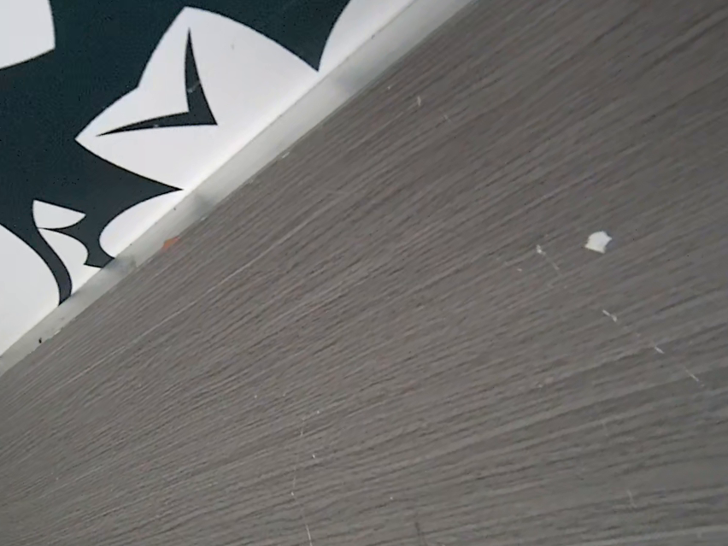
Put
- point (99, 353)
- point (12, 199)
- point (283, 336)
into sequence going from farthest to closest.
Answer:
point (99, 353), point (12, 199), point (283, 336)

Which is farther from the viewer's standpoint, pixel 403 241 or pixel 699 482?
pixel 403 241

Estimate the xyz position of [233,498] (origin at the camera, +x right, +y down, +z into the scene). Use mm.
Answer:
(-75, 120, 307)

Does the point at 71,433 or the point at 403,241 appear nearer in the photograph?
the point at 403,241

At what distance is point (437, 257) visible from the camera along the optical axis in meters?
0.256

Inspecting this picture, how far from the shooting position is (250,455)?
30.4cm

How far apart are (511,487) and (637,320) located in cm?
7.3

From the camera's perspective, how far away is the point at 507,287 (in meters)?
0.238

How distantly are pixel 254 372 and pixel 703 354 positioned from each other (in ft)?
0.662

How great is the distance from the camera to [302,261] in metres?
0.298

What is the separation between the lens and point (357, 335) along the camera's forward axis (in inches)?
10.80

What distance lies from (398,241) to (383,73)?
75 millimetres

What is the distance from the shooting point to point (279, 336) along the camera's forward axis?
0.301 metres

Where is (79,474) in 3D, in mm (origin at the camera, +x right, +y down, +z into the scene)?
(-216, 143, 396)

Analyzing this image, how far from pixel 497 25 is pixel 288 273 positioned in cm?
14.0

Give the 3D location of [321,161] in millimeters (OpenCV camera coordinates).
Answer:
(-24, -51, 295)

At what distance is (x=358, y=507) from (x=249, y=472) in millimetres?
73

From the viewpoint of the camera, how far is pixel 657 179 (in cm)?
21.5

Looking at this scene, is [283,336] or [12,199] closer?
[283,336]

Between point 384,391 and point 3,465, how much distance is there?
41.1cm

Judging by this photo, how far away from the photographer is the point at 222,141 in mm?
341

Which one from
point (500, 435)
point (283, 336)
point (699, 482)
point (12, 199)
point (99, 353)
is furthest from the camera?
point (99, 353)

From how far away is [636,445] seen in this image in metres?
0.206
